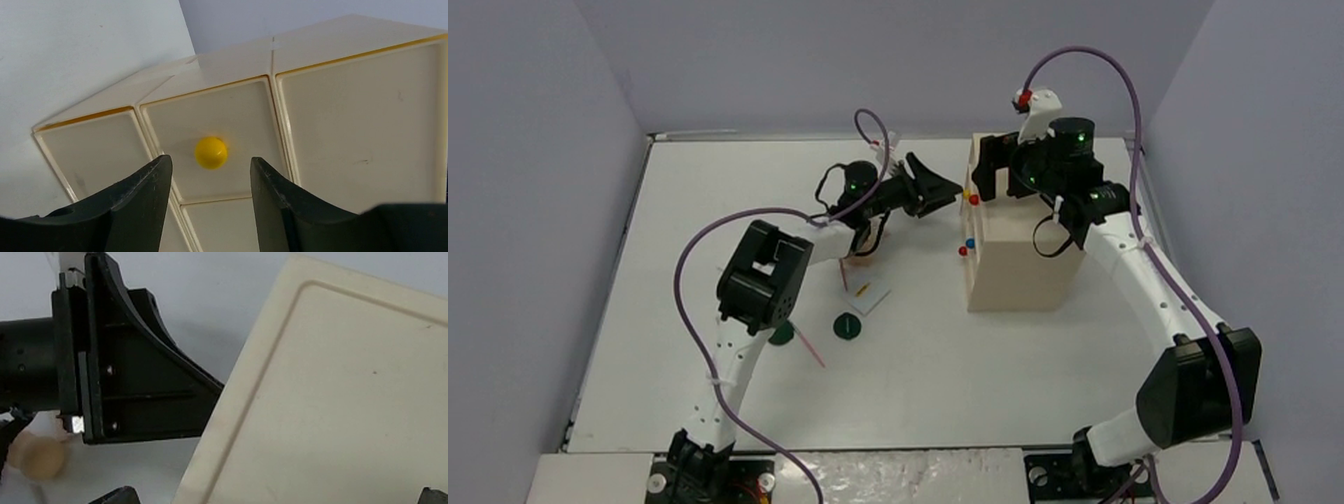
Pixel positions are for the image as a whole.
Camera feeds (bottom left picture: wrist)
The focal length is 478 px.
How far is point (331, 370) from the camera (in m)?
0.17
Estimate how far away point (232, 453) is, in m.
0.16
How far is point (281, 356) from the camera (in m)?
0.17
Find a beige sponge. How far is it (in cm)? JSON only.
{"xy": [43, 460], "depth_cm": 40.2}
